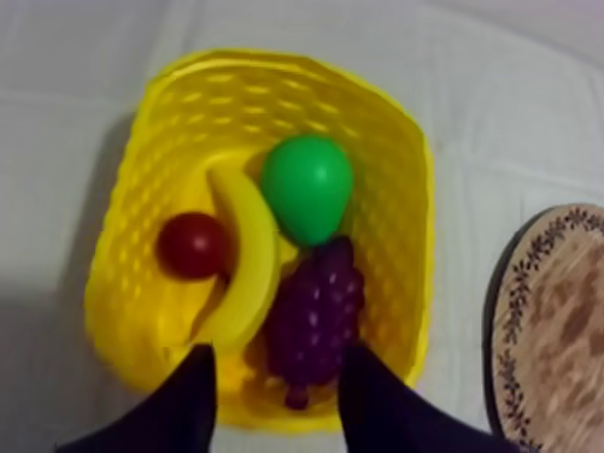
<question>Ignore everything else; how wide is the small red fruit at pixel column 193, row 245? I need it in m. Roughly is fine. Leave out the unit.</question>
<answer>0.05</answer>
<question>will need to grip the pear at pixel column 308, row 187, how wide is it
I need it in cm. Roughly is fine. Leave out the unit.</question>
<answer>7</answer>
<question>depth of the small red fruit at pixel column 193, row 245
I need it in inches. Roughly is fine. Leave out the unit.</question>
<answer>12</answer>
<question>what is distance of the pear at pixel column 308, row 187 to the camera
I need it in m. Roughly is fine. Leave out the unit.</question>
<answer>0.33</answer>
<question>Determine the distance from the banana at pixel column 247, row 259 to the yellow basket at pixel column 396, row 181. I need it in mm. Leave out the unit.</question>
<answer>115</answer>
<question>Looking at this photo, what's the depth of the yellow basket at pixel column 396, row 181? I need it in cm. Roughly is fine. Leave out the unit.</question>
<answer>31</answer>
